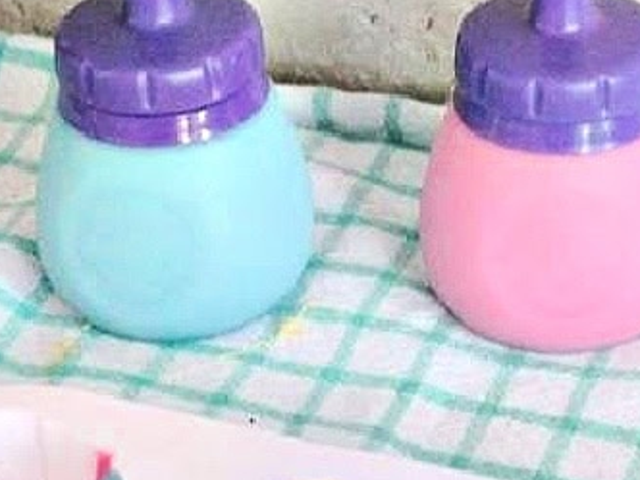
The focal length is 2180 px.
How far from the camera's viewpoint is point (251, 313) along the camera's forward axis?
0.60 m

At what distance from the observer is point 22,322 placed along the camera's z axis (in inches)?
24.0

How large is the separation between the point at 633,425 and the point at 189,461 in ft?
0.42

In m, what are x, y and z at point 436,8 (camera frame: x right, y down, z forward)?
(0.04, -0.07, 0.67)

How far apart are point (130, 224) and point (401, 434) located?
0.09 metres

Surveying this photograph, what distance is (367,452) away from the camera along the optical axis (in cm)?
52

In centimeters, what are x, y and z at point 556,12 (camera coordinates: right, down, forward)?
(6, -6, 56)

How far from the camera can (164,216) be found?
1.89 ft

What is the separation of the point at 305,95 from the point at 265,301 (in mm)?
103

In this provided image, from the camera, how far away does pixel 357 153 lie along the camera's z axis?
675 millimetres

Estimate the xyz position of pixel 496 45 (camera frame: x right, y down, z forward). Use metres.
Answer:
(0.05, -0.05, 0.56)

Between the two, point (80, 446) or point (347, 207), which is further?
point (347, 207)

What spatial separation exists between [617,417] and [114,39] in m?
0.16

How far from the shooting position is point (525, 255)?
0.57 meters

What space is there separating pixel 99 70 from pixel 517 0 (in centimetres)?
11

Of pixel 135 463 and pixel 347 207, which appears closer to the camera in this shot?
pixel 135 463

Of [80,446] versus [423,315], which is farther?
[423,315]

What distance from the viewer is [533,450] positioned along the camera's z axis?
55cm

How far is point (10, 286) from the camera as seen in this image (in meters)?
0.62

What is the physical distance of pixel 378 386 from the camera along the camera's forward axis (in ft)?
1.90
